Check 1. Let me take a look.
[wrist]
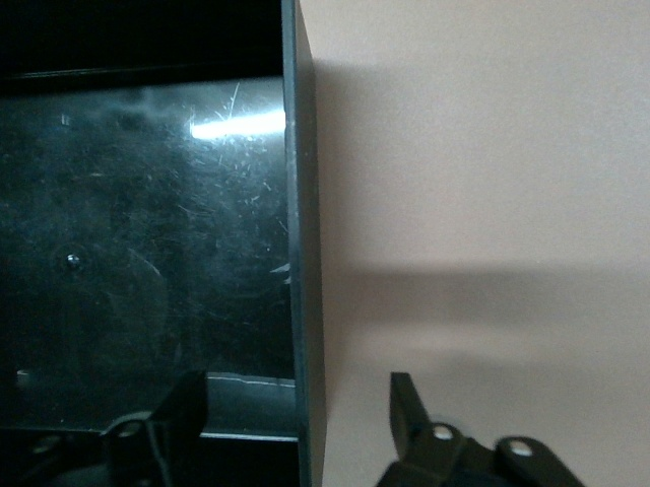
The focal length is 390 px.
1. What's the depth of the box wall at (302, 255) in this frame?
roughly 12.9 centimetres
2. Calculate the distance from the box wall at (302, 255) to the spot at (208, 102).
roughly 13.7 centimetres
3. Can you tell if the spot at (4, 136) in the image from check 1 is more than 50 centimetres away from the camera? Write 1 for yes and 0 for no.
0
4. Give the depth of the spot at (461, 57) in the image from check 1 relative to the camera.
roughly 20.0 centimetres
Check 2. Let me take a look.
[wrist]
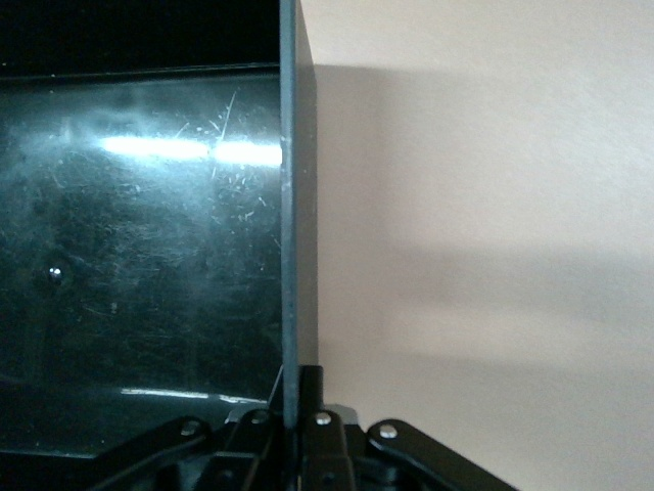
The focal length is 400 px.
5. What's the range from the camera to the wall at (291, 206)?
roughly 10.7 centimetres
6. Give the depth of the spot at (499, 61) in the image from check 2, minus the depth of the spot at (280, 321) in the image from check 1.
-4.6 centimetres
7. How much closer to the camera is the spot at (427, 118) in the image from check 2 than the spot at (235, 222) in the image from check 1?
3.5 centimetres
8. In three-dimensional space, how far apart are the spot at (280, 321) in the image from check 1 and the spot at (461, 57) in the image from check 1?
roughly 17.3 centimetres
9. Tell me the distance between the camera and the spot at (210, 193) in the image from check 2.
roughly 20.5 centimetres
